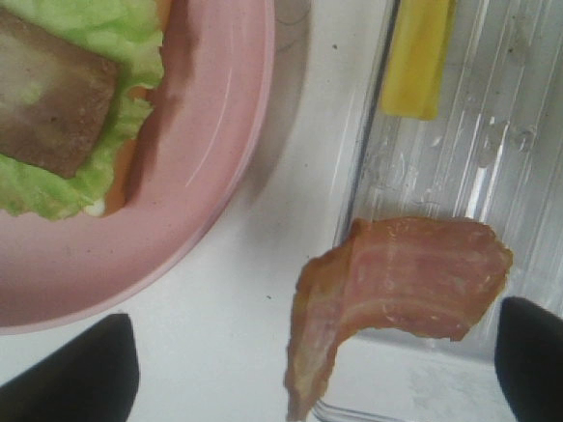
Operator: Looking across the image horizontally, which side of the sandwich at (x=82, y=62) are the gripper fingers on?
Robot: Right
Operator: Looking at the picture, is the bacon strip at (x=419, y=275) to the right or to the left of the fingertips?
Robot: Right
Operator: On the screen, to get to the bacon strip at (x=419, y=275), which vertical direction does the sandwich at (x=82, y=62) need to take?
Robot: Down
Operator: Determine whether a 3 centimetres forward translation of the gripper moves the fingertips beyond the point level with the bacon strip at (x=419, y=275).
Robot: No
